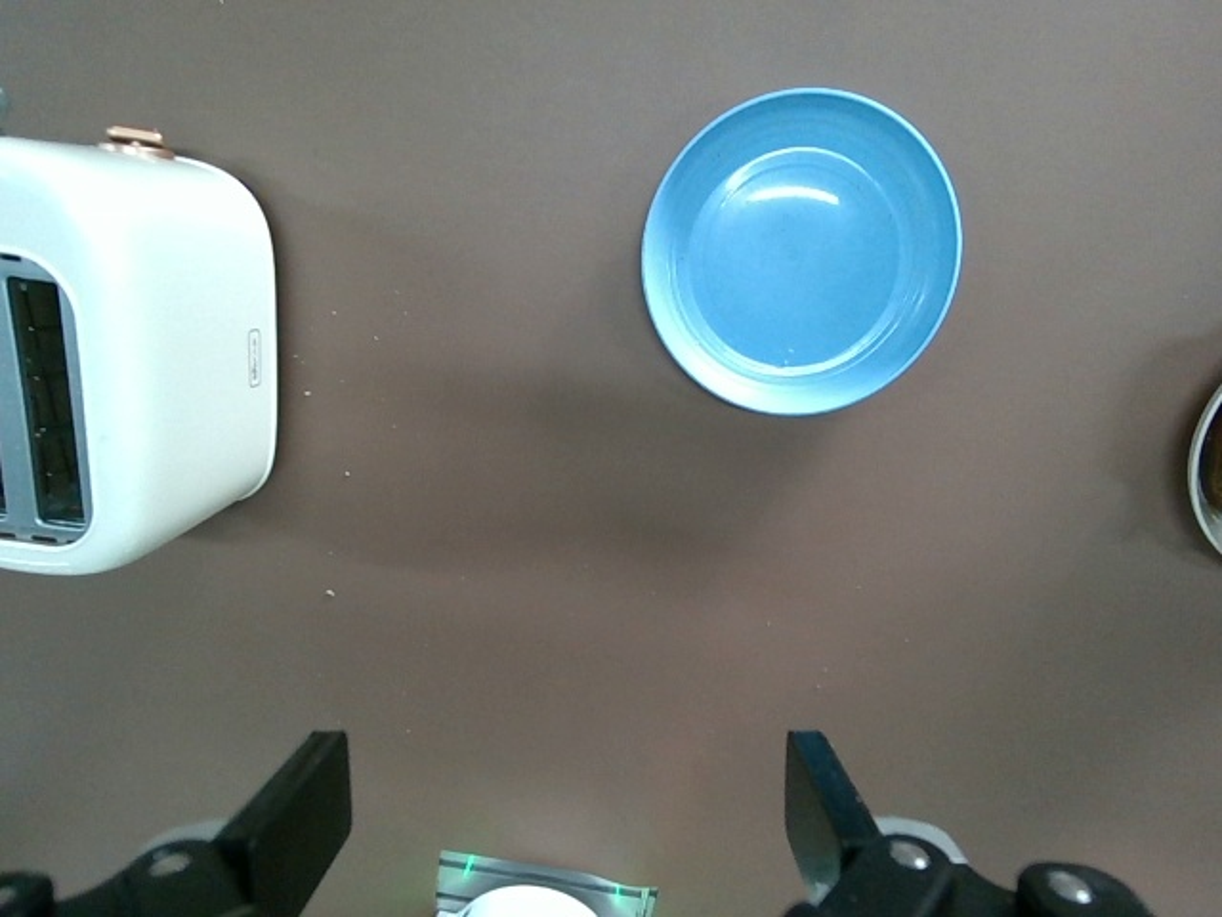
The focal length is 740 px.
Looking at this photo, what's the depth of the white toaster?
37.1 cm

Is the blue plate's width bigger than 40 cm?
Nope

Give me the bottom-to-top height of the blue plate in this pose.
2.4 cm

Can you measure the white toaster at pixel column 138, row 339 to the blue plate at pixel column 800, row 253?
38.5 cm

